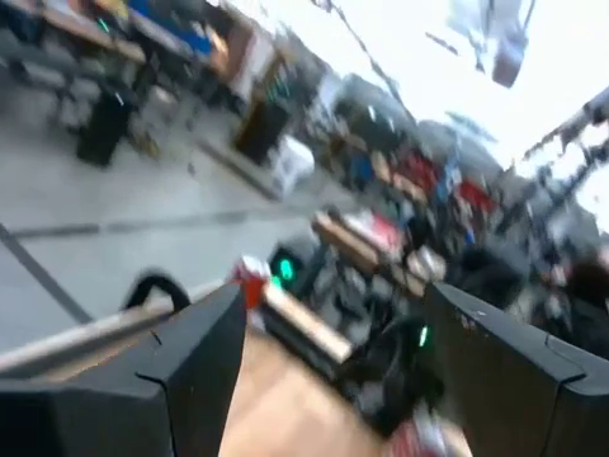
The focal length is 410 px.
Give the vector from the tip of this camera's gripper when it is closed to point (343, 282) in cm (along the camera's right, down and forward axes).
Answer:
(26.5, 36.4, 282.1)

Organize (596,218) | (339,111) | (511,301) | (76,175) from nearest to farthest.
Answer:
(511,301)
(76,175)
(596,218)
(339,111)

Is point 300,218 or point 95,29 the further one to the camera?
point 300,218

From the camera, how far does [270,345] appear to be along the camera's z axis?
74.2cm

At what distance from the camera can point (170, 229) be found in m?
2.940

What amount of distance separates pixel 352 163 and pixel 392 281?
4206 millimetres

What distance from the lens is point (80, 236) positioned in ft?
7.441

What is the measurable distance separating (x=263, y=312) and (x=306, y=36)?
5.256m

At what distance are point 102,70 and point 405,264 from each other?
3.151 m

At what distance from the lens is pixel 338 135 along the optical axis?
18.548ft

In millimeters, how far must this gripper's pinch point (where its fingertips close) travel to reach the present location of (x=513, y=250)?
495

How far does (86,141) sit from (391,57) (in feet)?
12.268

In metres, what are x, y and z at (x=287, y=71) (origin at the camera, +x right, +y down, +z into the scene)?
(-0.227, -2.071, 5.445)

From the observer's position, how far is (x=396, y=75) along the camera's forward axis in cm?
520.1

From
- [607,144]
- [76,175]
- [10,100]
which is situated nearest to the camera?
[607,144]

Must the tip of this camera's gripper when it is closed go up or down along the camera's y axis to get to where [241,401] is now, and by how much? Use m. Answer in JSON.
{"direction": "down", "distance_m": 0.227}

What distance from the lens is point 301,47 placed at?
5.361 metres

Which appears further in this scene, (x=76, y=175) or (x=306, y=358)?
(x=76, y=175)

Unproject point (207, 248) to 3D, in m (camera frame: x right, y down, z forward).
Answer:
(-0.711, 0.145, 3.011)

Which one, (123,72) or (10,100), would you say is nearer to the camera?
(10,100)

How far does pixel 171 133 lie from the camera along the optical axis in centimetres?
500.4

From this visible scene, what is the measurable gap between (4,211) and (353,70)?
440.8cm

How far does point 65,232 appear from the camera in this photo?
2.220 m

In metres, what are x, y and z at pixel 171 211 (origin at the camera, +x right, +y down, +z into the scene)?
(-1.033, -0.133, 3.200)

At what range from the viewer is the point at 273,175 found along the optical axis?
565.3 cm

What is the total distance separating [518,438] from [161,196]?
3.519m

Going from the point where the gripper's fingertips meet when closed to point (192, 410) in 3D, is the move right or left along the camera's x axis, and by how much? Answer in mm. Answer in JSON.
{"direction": "left", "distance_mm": 28}
